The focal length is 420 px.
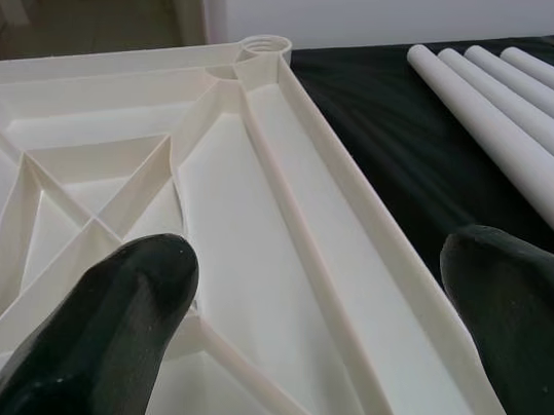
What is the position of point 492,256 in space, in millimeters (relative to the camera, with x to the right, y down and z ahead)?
(41, 9, 78)

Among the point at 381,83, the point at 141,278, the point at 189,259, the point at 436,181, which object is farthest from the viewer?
the point at 381,83

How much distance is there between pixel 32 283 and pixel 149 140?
0.386 feet

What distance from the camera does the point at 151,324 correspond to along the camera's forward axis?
7.6 cm

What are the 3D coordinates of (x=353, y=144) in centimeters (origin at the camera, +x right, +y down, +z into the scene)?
(5.8, -4.8, 31.8)

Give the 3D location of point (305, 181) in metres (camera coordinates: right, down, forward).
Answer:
(0.018, -0.016, 0.262)

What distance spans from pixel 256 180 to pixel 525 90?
275mm

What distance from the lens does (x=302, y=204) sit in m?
0.247

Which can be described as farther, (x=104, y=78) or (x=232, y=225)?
(x=104, y=78)

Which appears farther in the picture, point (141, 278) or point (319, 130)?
point (319, 130)

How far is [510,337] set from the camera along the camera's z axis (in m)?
0.074

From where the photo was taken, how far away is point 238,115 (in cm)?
33.3

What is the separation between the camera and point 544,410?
6.5 centimetres

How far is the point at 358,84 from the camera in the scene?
0.399 m

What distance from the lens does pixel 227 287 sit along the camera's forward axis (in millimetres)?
215

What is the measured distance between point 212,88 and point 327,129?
0.348 feet

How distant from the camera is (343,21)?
1.513 feet

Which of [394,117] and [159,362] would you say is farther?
[394,117]

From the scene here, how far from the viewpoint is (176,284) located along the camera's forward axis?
0.288 feet

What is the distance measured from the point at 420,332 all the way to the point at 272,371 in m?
0.067

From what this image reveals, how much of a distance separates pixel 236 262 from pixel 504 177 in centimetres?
20.4

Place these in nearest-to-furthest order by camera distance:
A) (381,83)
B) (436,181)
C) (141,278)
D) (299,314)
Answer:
(141,278) < (299,314) < (436,181) < (381,83)

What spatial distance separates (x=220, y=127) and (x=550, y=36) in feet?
1.521
